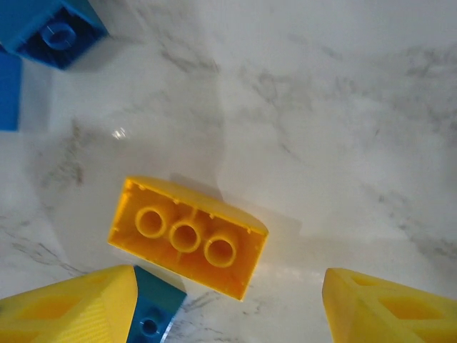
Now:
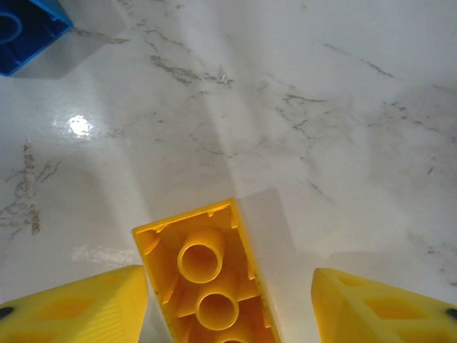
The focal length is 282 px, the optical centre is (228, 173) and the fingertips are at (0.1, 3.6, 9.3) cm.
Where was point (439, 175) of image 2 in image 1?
[384, 136]
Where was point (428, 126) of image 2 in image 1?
[372, 96]
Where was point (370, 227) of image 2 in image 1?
[330, 179]
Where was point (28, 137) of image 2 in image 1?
[76, 114]
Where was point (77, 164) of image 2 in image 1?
[108, 132]
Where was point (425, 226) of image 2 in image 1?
[376, 178]
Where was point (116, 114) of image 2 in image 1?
[136, 96]
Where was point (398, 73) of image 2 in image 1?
[345, 55]
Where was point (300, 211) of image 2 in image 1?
[273, 167]
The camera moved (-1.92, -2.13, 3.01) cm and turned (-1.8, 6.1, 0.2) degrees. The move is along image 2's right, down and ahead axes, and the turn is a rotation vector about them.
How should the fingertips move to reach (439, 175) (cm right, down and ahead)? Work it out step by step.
Match in image 1: (384, 136)
Lens distortion: small
Corrected for the turn = (384, 136) rotated by (1.8, -6.1, -0.2) degrees = (347, 129)
Parallax in x = 347 - 439 = -92 px
Pixels from centre = 347 - 228 = 119 px
Depth = (focal length * move right - pixels from centre * move ahead) / parallax = (282 * (-1.92) - 119 * 3.01) / (-92) = (-541.44 - 358.19) / (-92) = -899.63 / (-92) = 9.8 cm
Right of the camera = (x - centre x) * depth / focal length = (439 - 228) * 9.8 / 282 = 7.3 cm
Down from the camera = (y - centre y) * depth / focal length = (175 - 173) * 9.8 / 282 = 0.1 cm
From the fingertips = (right, down, depth) - fingertips = (7.3, 0.1, 9.8) - (0.1, 3.6, 9.3) = (7.2, -3.5, 0.5) cm
Would the fingertips close on that exact spot? no
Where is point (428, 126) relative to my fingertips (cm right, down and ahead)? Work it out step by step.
Match in image 1: (372, 96)
Lens distortion: small
Corrected for the turn = (372, 96) rotated by (1.8, -6.1, -0.2) degrees = (337, 90)
Parallax in x = 337 - 428 = -91 px
Pixels from centre = 337 - 228 = 109 px
Depth = (focal length * move right - pixels from centre * move ahead) / parallax = (282 * (-1.92) - 109 * 3.01) / (-91) = (-541.44 - 328.09) / (-91) = -869.53 / (-91) = 9.6 cm
Right of the camera = (x - centre x) * depth / focal length = (428 - 228) * 9.6 / 282 = 6.8 cm
Down from the camera = (y - centre y) * depth / focal length = (126 - 173) * 9.6 / 282 = -1.6 cm
From the fingertips = (right, down, depth) - fingertips = (6.8, -1.6, 9.6) - (0.1, 3.6, 9.3) = (6.7, -5.2, 0.3) cm
Would the fingertips close on that exact spot? no
